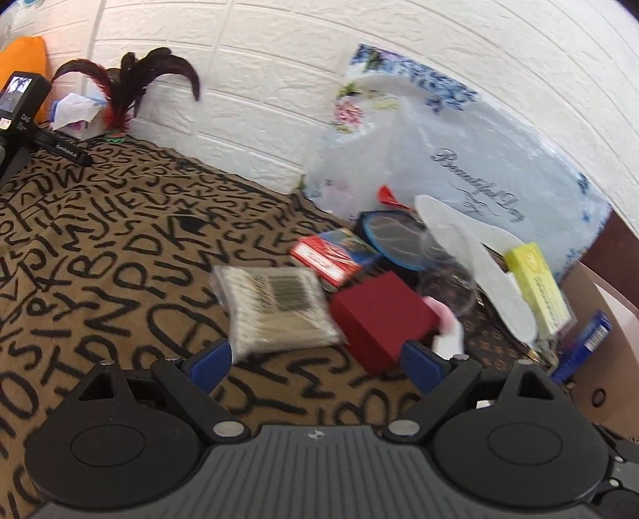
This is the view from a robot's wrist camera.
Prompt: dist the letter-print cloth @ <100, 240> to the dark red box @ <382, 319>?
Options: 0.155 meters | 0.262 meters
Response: 0.262 meters

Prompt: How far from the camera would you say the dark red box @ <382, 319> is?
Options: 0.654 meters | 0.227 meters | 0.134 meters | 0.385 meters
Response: 0.227 meters

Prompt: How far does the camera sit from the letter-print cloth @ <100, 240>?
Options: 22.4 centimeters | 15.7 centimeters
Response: 22.4 centimeters

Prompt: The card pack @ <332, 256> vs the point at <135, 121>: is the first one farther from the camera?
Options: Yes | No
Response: No

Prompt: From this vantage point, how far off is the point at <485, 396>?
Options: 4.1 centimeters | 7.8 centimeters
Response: 7.8 centimeters

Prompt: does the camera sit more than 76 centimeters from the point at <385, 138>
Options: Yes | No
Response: No

